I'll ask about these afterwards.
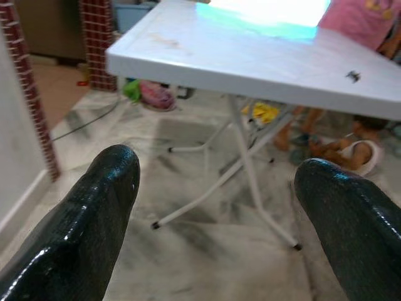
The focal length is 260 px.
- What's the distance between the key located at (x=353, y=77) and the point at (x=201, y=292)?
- about 77.0 centimeters
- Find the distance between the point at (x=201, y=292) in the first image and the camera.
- about 83.3 centimeters
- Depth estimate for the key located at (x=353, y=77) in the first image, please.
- about 57.8 centimeters
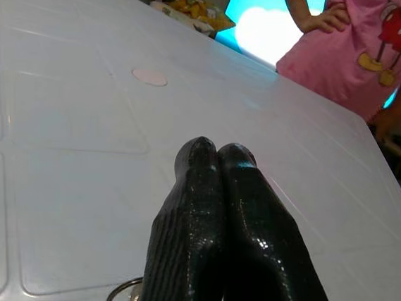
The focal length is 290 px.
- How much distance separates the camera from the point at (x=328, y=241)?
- about 24.6 centimeters
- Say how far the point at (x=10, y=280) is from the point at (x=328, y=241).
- about 23.0 centimeters
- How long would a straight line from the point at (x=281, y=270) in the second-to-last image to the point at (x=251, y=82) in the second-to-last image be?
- about 75.5 centimeters
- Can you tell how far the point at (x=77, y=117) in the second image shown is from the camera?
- about 24.5 centimeters
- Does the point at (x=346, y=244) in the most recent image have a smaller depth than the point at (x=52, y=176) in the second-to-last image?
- yes
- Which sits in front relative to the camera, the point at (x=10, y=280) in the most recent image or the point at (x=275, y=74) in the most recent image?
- the point at (x=10, y=280) in the most recent image
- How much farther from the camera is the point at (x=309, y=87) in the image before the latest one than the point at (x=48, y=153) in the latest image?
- 27.7 centimeters
